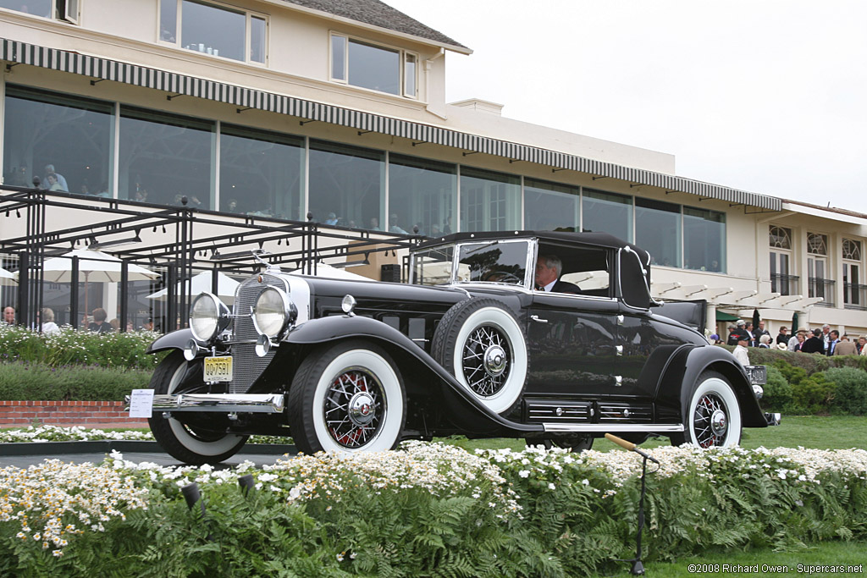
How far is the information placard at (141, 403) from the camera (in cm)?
655.5
